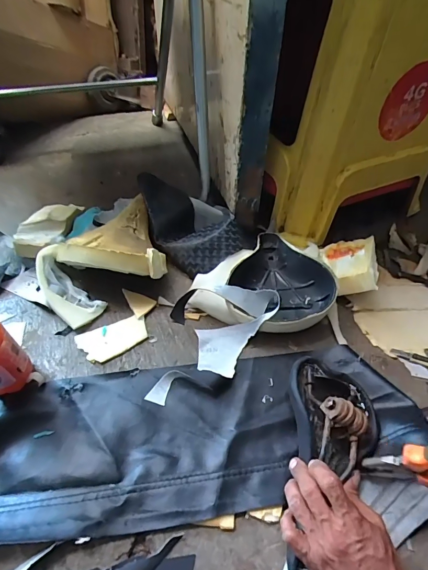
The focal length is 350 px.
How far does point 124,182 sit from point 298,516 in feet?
2.372

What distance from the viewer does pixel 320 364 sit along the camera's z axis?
20.51 inches

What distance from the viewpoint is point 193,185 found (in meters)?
0.862

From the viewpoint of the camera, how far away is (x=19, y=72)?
0.877m

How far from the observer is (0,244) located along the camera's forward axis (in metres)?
0.631

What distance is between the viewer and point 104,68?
973mm

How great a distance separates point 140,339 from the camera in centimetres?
56.8

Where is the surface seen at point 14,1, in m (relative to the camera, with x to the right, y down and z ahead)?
(-0.419, -0.595, 0.743)

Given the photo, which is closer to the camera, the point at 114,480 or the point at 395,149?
the point at 114,480

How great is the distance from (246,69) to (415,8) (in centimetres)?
23.8

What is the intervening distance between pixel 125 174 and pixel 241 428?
2.035 feet

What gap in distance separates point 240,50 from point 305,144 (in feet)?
0.564

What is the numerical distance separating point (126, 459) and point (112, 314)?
23.4 centimetres

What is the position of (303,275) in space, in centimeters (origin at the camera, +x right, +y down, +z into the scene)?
(15.5, -1.7, 61.7)

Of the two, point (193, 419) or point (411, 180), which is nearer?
point (193, 419)

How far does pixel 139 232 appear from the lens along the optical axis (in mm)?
628

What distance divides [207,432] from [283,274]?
11.73 inches

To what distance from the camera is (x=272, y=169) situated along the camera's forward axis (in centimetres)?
65.3

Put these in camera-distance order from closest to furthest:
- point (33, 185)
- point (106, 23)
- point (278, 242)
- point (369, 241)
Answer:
point (369, 241), point (278, 242), point (33, 185), point (106, 23)

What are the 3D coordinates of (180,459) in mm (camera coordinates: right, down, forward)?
(-44, 230, 464)

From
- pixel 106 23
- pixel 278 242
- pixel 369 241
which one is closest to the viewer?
pixel 369 241

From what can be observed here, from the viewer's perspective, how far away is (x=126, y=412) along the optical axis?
0.495 metres

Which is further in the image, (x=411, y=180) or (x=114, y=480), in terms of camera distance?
(x=411, y=180)
